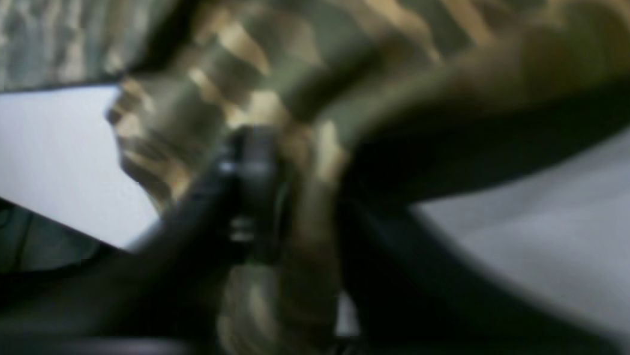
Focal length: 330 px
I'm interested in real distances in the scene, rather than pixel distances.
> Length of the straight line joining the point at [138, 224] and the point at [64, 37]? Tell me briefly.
Close to 0.144 metres.
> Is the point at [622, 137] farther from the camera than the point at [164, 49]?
Nope
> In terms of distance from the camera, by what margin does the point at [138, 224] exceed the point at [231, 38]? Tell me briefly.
Close to 0.045 metres.
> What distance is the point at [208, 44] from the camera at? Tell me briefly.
Maybe 0.141 metres.
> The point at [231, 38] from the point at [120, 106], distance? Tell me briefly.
~0.089 metres
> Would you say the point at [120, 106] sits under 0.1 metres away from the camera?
Nope
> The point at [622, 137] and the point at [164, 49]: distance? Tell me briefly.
Roughly 0.176 metres in a straight line.
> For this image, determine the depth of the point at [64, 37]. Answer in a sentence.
The camera is 0.207 metres from the point at [64, 37].
